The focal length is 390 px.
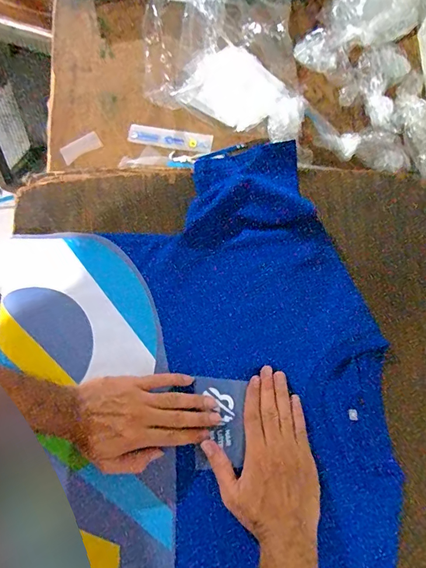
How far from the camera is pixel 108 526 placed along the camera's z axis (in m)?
0.445

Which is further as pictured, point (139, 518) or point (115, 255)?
point (115, 255)

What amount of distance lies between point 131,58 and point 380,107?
1.280 feet

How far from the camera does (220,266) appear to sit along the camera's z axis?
52.9 cm

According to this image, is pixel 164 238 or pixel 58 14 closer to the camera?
pixel 164 238

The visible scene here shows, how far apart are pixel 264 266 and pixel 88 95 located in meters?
0.397

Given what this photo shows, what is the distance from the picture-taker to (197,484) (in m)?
0.459

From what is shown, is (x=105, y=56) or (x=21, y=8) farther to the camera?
(x=21, y=8)

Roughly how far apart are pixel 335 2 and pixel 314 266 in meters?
0.437

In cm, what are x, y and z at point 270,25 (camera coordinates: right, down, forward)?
(9.1, -40.9, 61.9)

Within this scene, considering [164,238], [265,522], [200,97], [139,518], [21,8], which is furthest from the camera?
[21,8]

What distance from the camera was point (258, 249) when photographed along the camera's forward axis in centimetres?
52.8

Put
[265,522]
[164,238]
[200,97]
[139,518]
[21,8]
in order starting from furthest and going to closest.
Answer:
[21,8] → [200,97] → [164,238] → [139,518] → [265,522]

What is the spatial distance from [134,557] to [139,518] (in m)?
0.041

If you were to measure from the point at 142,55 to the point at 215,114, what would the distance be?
0.482 ft

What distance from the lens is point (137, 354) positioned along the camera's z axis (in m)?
0.496

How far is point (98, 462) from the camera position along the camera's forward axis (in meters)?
0.433

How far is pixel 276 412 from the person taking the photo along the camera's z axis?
465 millimetres

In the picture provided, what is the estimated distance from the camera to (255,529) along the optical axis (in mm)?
398

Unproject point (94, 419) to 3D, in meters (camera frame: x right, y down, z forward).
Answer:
(-0.132, 0.151, 0.436)

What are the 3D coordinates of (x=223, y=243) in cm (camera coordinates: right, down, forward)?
(1.5, -5.5, 52.7)

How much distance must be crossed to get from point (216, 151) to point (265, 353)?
1.035 feet

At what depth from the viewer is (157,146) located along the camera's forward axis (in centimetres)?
60.8
